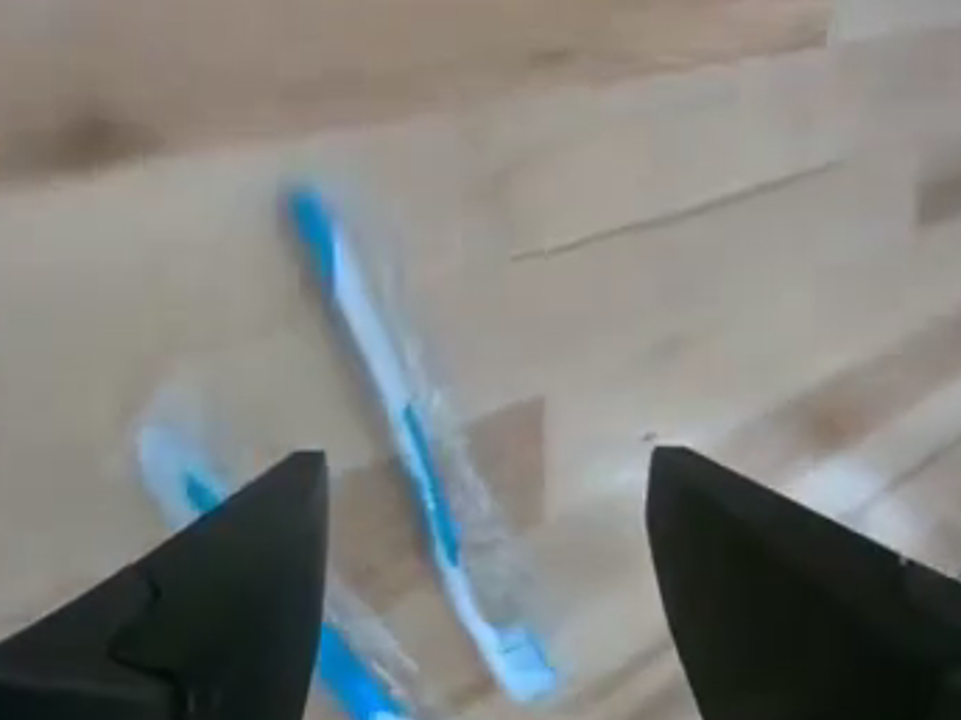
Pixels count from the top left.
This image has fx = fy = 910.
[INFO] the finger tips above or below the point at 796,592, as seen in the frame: above
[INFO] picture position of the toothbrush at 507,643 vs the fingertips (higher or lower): lower
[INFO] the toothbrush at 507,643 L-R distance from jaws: right by 1.9 cm
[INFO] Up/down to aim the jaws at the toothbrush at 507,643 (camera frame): down
